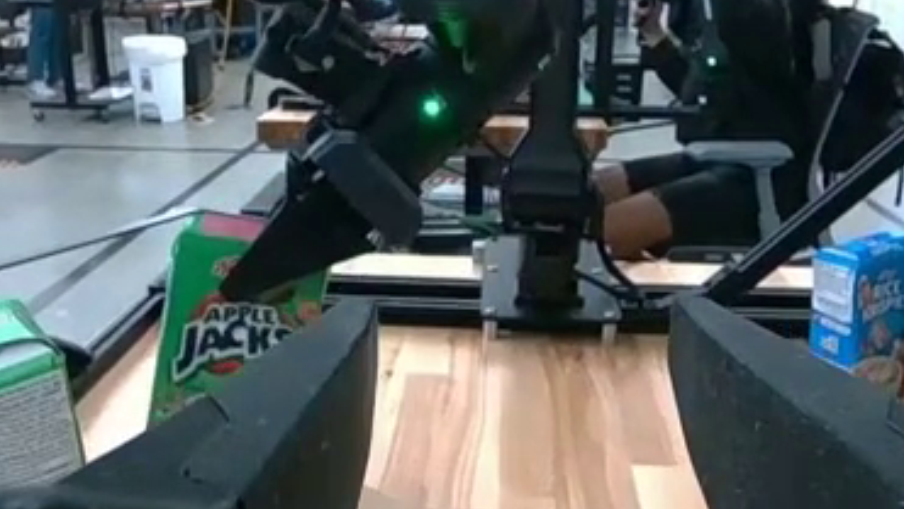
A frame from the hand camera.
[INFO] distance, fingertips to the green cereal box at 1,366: 280 mm
